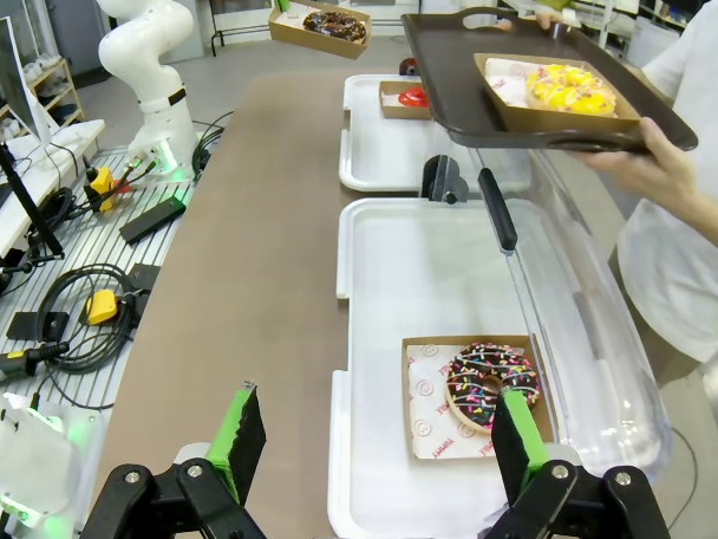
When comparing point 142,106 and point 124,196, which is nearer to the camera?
point 142,106

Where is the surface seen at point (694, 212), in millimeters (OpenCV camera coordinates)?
(303, -53, 298)

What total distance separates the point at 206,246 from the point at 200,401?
0.245 metres

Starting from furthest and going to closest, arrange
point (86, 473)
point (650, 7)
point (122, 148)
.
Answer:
point (650, 7) > point (122, 148) > point (86, 473)

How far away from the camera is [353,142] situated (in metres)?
0.747

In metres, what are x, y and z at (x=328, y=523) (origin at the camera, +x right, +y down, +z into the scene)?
(-0.027, 0.229, 0.339)

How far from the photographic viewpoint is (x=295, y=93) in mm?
942

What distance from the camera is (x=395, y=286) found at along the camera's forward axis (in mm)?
521

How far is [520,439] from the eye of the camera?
4.13 inches

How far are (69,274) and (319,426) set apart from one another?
0.627 metres

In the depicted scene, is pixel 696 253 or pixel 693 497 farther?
pixel 696 253

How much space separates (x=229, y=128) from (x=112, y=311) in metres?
0.438

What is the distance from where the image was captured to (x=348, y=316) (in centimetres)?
47.1

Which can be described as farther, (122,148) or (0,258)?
(122,148)

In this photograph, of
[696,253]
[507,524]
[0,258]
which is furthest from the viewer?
[0,258]

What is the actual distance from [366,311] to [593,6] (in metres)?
2.900

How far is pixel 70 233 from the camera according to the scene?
33.09 inches

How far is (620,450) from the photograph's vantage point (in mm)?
233

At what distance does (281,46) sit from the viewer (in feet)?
12.269

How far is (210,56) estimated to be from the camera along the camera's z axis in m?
3.673

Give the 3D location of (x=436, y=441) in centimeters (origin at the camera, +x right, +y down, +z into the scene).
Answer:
(7.5, 16.5, 38.4)

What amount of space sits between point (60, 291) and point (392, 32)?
4229 millimetres

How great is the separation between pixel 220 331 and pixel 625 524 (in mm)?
475
